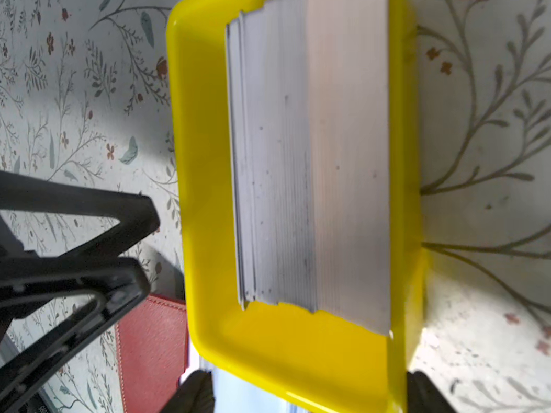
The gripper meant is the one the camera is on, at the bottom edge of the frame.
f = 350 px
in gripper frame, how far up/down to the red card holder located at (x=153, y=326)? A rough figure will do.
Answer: 8 cm down
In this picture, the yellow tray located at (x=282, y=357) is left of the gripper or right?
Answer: left
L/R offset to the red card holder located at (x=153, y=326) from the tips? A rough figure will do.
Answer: 10 cm to the left
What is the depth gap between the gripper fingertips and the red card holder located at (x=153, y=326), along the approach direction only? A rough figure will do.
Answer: 10 cm
